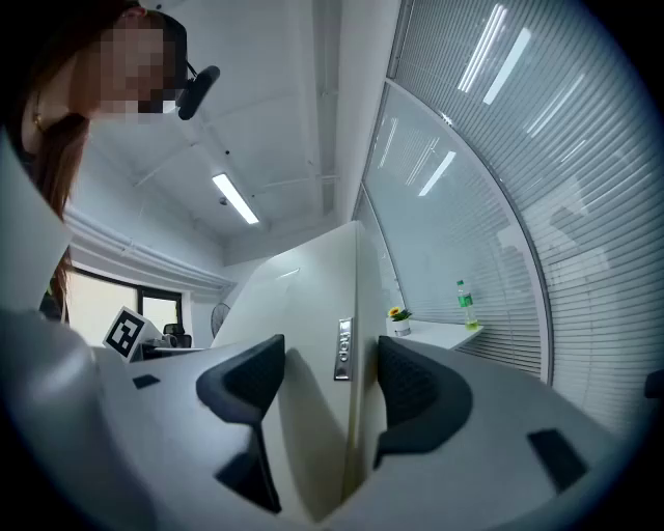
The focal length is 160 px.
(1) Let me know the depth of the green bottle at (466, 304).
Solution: 57.4 centimeters
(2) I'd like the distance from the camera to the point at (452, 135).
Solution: 48.7 centimeters
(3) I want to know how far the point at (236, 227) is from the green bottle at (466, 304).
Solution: 402.4 centimeters
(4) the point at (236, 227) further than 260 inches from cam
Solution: Nope
